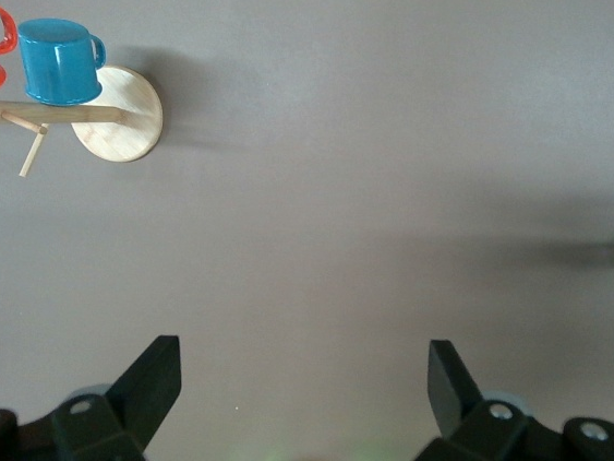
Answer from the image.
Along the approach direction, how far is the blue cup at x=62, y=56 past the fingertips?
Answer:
Estimated 27.8 cm.
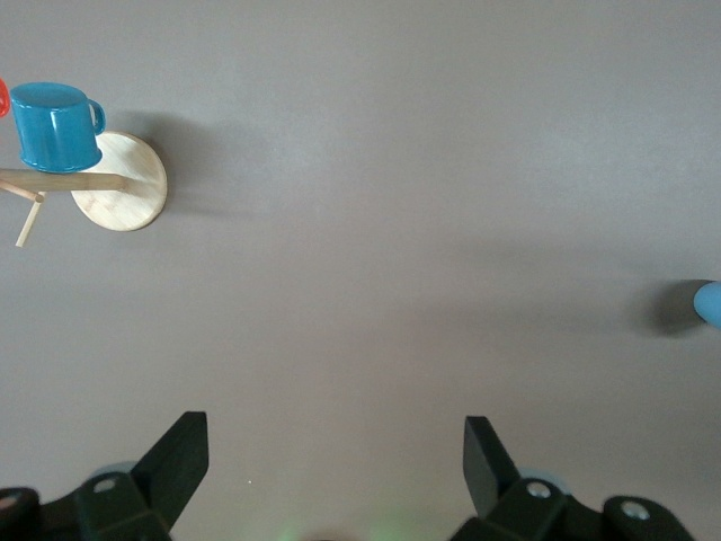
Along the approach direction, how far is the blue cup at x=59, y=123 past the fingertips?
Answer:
Estimated 27.7 cm.
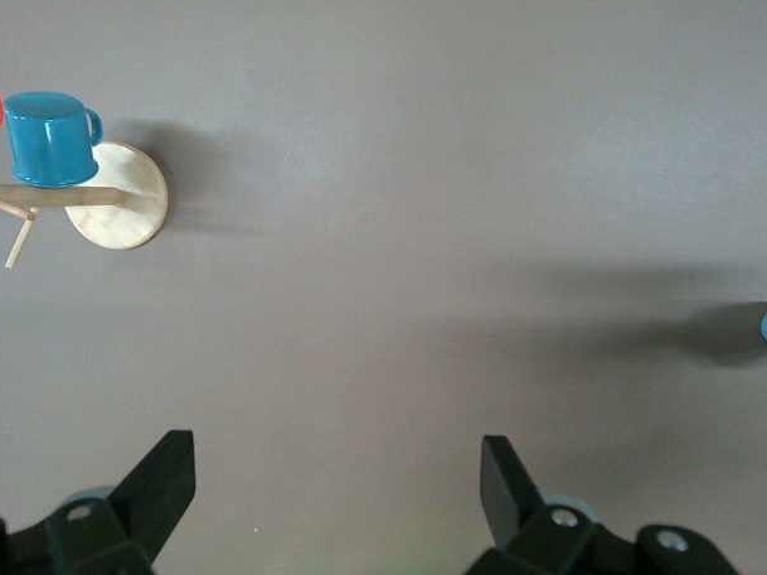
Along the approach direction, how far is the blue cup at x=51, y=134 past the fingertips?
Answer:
Estimated 29.1 cm.
